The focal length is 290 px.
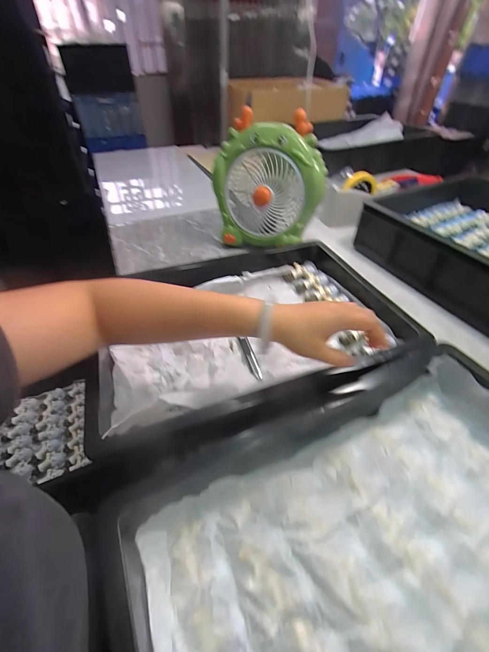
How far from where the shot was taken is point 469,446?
0.343 m

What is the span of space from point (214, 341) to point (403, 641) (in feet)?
1.143

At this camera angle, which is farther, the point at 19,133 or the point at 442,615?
the point at 19,133

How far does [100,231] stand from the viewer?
105.8 cm

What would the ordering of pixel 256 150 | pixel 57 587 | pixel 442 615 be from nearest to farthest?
1. pixel 57 587
2. pixel 442 615
3. pixel 256 150

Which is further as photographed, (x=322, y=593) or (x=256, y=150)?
(x=256, y=150)

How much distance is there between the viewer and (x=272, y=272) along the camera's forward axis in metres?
0.563

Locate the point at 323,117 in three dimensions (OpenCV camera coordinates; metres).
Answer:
(0.330, -0.869, 1.204)

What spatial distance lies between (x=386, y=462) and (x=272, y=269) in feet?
1.208

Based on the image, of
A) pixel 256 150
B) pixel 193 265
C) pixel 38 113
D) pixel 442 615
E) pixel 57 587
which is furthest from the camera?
pixel 38 113

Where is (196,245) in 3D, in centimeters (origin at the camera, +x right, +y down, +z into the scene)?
(-12.4, -21.1, 75.4)

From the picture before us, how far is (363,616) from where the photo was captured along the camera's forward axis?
23.9 centimetres

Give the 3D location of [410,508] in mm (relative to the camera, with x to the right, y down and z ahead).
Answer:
(169, 186, 294)

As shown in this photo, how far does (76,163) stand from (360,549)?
120.9 centimetres

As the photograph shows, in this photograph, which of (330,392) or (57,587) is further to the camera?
(330,392)

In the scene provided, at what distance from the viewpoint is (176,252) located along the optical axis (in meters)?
0.731

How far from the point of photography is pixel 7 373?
219mm

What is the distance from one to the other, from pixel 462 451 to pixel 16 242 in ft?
4.390

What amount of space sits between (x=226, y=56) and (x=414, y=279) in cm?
111.6

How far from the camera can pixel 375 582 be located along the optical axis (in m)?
0.254

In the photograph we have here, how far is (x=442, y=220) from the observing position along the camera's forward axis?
711 mm

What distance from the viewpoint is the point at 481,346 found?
50.0cm

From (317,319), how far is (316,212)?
0.641m
